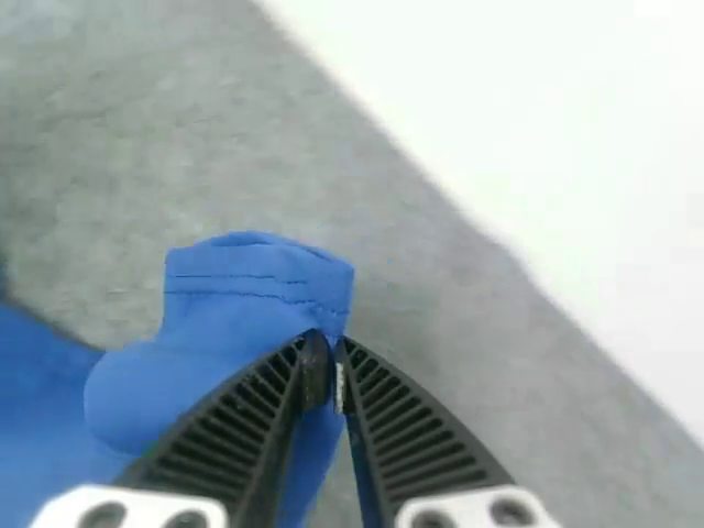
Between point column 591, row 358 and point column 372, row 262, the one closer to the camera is point column 372, row 262.
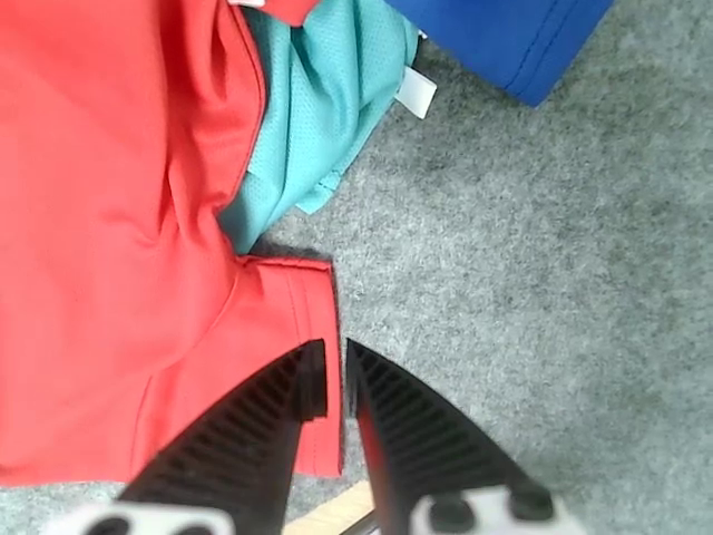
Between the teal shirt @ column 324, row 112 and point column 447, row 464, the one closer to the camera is point column 447, row 464.
